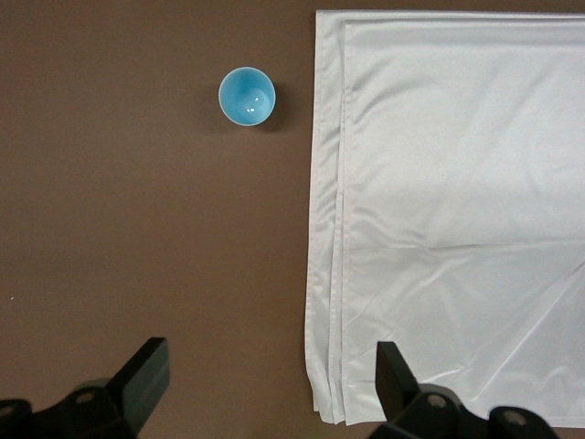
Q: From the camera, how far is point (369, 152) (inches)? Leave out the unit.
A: 22.3
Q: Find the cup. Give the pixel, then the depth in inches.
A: (247, 97), 21.4 inches
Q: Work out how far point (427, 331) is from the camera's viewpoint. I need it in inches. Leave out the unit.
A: 24.2
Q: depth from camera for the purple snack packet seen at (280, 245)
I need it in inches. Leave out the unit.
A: not found
